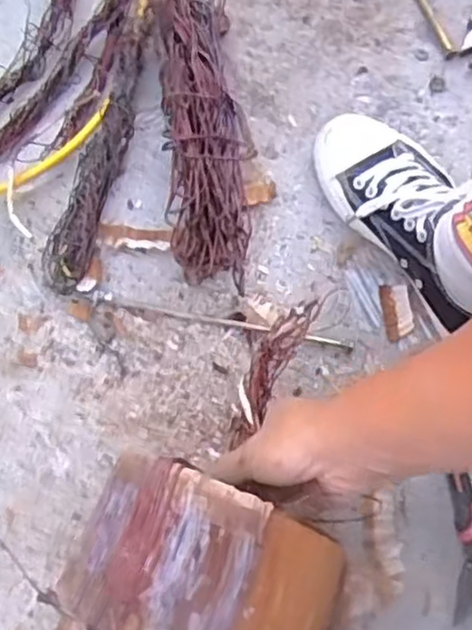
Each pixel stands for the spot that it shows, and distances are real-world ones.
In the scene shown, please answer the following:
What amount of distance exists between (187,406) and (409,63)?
404mm

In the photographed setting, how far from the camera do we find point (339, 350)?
1.932 ft

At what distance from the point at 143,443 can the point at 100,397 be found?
0.170 ft

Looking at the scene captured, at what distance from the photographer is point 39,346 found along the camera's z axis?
0.581m

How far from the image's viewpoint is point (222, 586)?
390mm

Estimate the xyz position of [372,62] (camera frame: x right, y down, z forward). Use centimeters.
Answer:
(13.7, -25.3, 68.7)

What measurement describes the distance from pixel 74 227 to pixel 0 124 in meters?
0.142

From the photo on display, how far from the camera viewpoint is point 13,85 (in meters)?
0.634

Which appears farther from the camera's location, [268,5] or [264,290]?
[268,5]

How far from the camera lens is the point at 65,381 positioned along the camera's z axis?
576 mm

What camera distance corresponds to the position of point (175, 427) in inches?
22.40

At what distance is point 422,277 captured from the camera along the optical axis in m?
0.563

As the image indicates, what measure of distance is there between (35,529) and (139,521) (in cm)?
17.2

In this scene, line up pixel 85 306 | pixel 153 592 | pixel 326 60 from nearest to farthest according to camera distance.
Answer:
pixel 153 592, pixel 85 306, pixel 326 60

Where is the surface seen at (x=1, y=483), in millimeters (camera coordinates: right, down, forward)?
(-181, 130, 552)

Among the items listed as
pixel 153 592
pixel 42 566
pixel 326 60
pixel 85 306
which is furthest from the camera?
pixel 326 60

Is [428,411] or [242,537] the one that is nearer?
[428,411]

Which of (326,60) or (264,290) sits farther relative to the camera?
(326,60)

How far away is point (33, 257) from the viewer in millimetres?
608

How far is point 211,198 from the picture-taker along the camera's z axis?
0.562 meters

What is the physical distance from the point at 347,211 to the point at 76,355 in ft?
0.853

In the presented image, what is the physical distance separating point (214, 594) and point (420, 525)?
0.744ft

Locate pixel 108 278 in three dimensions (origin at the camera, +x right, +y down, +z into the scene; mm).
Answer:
(-111, -32, 609)
